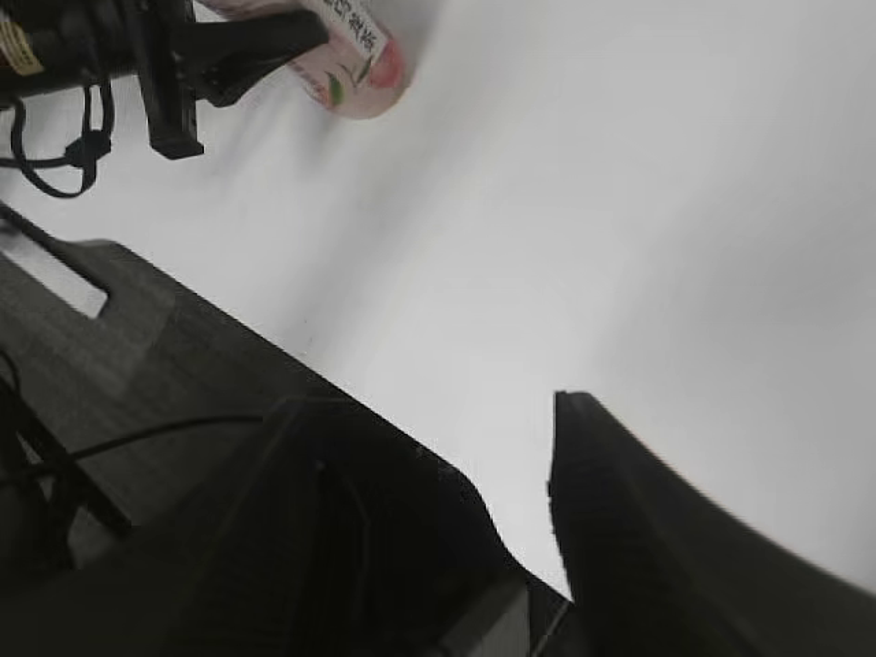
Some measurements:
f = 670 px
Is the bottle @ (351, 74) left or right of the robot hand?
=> left
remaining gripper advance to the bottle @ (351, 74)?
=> 311 mm
